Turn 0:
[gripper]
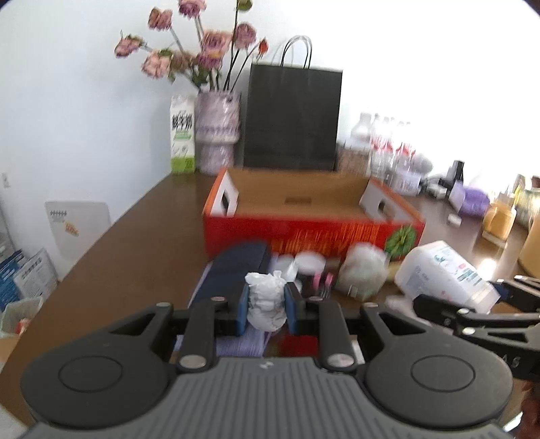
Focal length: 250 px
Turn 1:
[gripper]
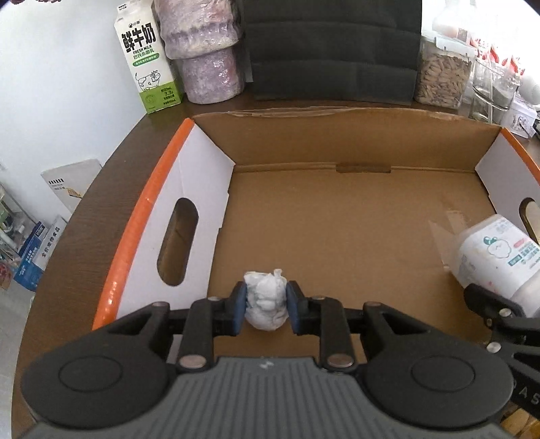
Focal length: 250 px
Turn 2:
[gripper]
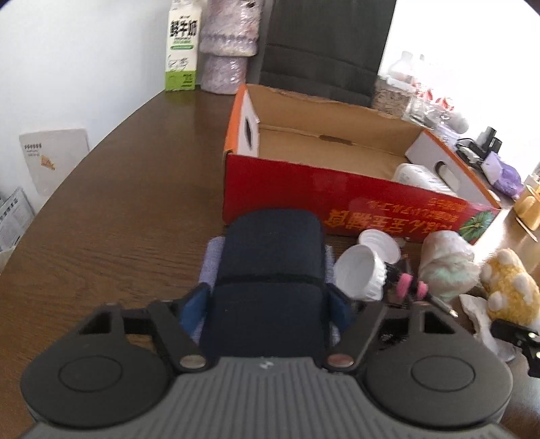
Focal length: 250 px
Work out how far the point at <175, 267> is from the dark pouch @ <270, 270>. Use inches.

3.3

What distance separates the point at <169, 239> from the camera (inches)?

8.0

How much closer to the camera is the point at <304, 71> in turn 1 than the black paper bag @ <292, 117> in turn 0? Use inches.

12.6

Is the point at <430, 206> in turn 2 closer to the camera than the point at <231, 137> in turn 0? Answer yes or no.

yes

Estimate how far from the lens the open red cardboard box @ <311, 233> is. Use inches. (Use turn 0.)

13.0

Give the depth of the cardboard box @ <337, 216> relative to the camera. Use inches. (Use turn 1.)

8.2

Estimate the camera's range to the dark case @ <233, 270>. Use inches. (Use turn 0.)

10.4

